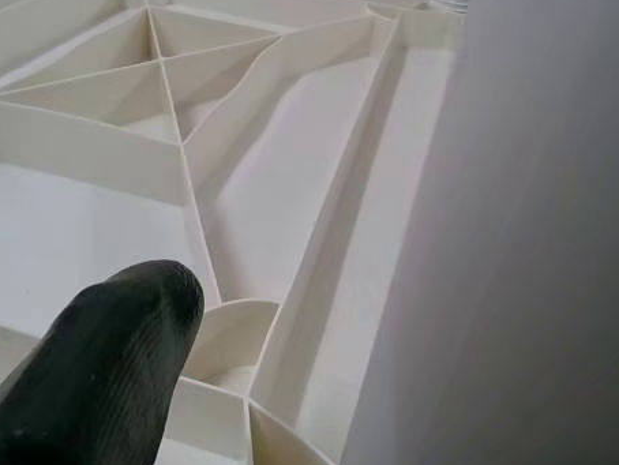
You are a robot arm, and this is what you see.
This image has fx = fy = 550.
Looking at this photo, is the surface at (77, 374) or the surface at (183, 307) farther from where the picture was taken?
It would be the surface at (183, 307).
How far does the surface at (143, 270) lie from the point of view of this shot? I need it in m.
The surface at (143, 270) sits about 0.091 m away.
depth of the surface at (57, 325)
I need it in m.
I'd say 0.073 m.
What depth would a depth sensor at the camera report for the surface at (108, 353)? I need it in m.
Looks like 0.067 m.
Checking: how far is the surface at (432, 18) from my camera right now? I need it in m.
0.436 m from the camera.
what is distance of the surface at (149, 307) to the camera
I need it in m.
Looks like 0.078 m.
